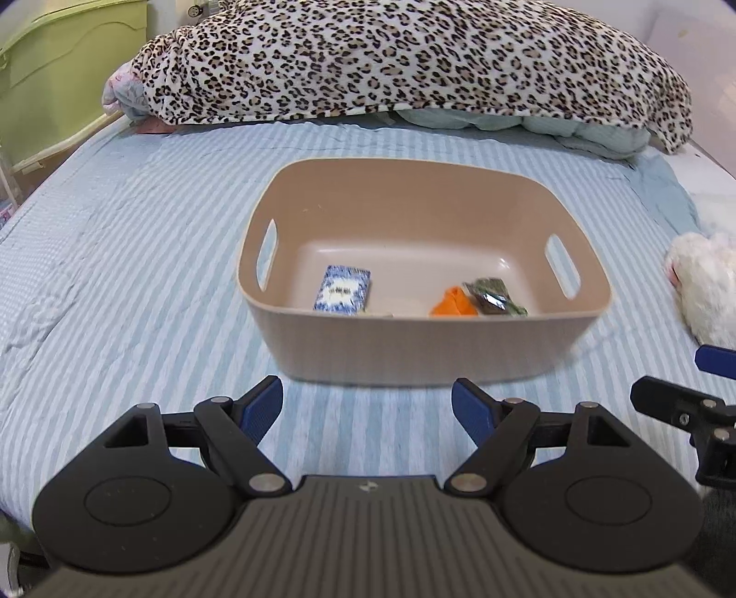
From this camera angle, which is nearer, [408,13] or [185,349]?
[185,349]

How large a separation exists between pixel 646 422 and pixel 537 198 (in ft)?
0.905

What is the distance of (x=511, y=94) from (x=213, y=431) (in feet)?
2.492

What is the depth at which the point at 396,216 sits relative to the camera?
0.382 metres

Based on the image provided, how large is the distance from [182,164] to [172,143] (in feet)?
0.513

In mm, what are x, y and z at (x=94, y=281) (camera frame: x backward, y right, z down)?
(-358, -377, -26)

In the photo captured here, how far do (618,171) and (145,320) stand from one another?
95.9cm

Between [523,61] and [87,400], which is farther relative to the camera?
[523,61]

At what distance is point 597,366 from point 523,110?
0.570 metres

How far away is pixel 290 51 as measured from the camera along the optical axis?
56.5 cm

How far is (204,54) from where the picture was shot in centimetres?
56.3

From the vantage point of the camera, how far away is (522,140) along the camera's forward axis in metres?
0.680

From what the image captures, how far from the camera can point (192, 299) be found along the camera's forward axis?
0.347 meters

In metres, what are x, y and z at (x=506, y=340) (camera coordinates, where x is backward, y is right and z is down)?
(-0.224, 0.095, 0.028)

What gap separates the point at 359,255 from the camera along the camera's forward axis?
15.78 inches

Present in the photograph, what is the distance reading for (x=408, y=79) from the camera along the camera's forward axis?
583 mm

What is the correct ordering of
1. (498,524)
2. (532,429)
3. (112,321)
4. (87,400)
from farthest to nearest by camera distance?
(112,321), (87,400), (532,429), (498,524)

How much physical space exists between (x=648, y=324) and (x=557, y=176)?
0.361m

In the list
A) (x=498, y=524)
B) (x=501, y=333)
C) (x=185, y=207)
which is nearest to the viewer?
(x=498, y=524)

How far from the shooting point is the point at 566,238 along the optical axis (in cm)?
30.1

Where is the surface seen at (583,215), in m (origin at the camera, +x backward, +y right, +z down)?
(-0.489, 0.364, -0.145)

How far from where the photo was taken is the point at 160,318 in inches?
12.88

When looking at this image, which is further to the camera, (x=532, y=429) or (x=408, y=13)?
(x=408, y=13)
